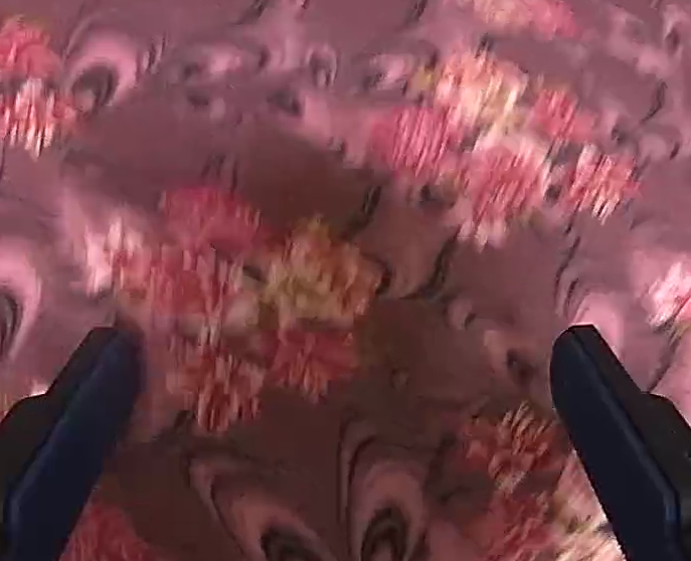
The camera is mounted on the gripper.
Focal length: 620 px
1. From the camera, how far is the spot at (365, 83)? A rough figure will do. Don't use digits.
One hundred fifty-one millimetres
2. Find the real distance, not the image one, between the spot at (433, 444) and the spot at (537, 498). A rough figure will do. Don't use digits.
Twenty-nine millimetres
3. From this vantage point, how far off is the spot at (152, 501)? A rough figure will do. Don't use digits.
One hundred thirteen millimetres
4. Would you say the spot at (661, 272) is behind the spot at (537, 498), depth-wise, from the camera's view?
Yes
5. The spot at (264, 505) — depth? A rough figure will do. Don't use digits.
One hundred nineteen millimetres
